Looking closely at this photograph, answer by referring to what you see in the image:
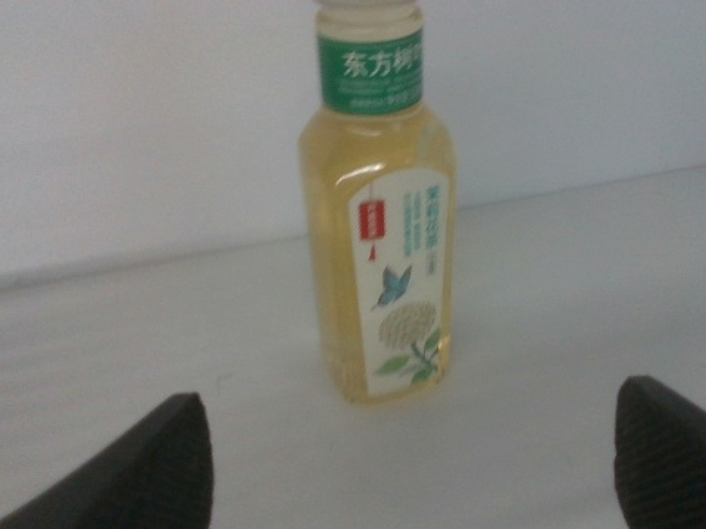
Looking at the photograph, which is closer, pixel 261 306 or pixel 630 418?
pixel 630 418

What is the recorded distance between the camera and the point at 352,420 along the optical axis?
12.82 inches

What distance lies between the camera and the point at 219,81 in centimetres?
38.7

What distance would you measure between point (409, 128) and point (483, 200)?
9.32 inches

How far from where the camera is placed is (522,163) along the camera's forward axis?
464 millimetres

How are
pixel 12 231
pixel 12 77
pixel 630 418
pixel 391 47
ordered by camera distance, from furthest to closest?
pixel 12 231, pixel 12 77, pixel 391 47, pixel 630 418

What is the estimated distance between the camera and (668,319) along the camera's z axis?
365 mm

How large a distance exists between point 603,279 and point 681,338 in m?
0.062

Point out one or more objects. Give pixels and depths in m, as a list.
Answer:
- tea bottle (377, 221): 0.261 m

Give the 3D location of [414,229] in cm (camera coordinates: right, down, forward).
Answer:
(2.5, -1.4, 26.9)

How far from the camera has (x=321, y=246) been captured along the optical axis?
28.4 cm

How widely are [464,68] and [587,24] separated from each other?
0.273 feet

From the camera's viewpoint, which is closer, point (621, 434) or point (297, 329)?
point (621, 434)

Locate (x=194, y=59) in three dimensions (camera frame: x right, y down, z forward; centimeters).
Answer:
(-8.7, -11.4, 37.8)

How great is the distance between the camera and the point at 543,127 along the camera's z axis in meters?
0.449

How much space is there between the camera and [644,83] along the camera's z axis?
444 millimetres

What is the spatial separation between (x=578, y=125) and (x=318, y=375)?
0.834 ft

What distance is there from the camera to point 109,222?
42.6cm
